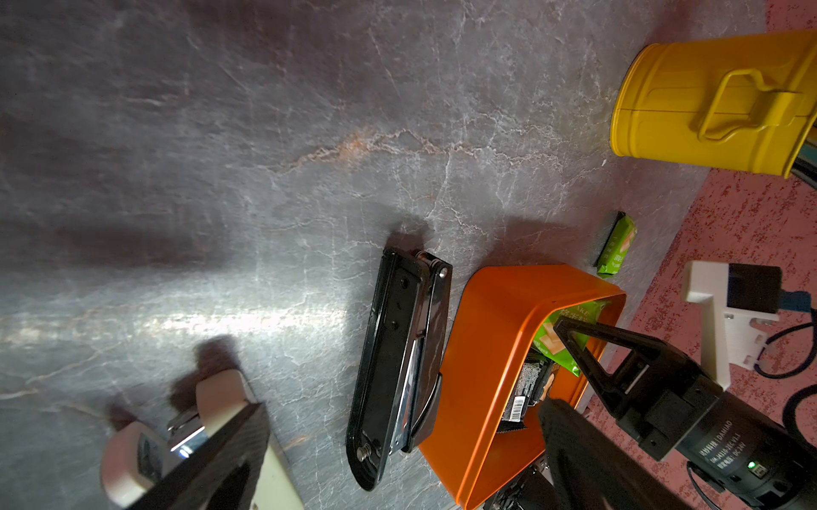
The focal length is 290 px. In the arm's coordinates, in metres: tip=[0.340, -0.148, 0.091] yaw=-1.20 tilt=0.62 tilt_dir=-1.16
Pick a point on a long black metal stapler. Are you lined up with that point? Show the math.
Long black metal stapler: at (395, 402)
Going straight down, the gripper lands at: (320, 299)
Offset right in the picture ≈ 0.025 m
Offset up in the picture ≈ -0.060 m
Picture right, in the arm's axes = (cos(yaw), sin(yaw)) = (cos(-1.20), sin(-1.20)) = (0.362, -0.932)
Picture up, in the arm's axes = (-sin(yaw), cos(yaw)) = (0.932, 0.362)
Move = offset right × picture right + offset up × picture up = 0.025 × (0.362, -0.932) + (-0.060) × (0.932, 0.362) = (-0.047, -0.045) m
New position = tip + move = (0.340, -0.148) + (-0.047, -0.045) = (0.293, -0.193) m
Length of the move = √((-0.047)² + (-0.045)²) = 0.065 m
Lined up (within 0.02 m)? 0.065 ≥ 0.02, so no
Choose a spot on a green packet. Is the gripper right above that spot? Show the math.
Green packet: at (588, 312)
Going straight down, the gripper lands at: (320, 299)
Offset right in the picture ≈ 0.238 m
Offset up in the picture ≈ -0.082 m
Picture right, in the arm's axes = (cos(yaw), sin(yaw)) = (cos(-1.20), sin(-1.20)) = (0.362, -0.932)
Picture up, in the arm's axes = (-sin(yaw), cos(yaw)) = (0.932, 0.362)
Move = offset right × picture right + offset up × picture up = 0.238 × (0.362, -0.932) + (-0.082) × (0.932, 0.362) = (0.010, -0.252) m
New position = tip + move = (0.340, -0.148) + (0.010, -0.252) = (0.350, -0.400) m
Length of the move = √(0.010² + (-0.252)²) = 0.252 m
Lined up (within 0.02 m)? 0.252 ≥ 0.02, so no
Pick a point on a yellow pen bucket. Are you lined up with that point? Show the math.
Yellow pen bucket: at (716, 103)
Going straight down, the gripper lands at: (320, 299)
Offset right in the picture ≈ 0.277 m
Offset up in the picture ≈ 0.088 m
Picture right, in the arm's axes = (cos(yaw), sin(yaw)) = (cos(-1.20), sin(-1.20)) = (0.362, -0.932)
Picture up, in the arm's axes = (-sin(yaw), cos(yaw)) = (0.932, 0.362)
Move = offset right × picture right + offset up × picture up = 0.277 × (0.362, -0.932) + 0.088 × (0.932, 0.362) = (0.182, -0.226) m
New position = tip + move = (0.340, -0.148) + (0.182, -0.226) = (0.522, -0.374) m
Length of the move = √(0.182² + (-0.226)²) = 0.290 m
Lined up (within 0.02 m)? 0.290 ≥ 0.02, so no
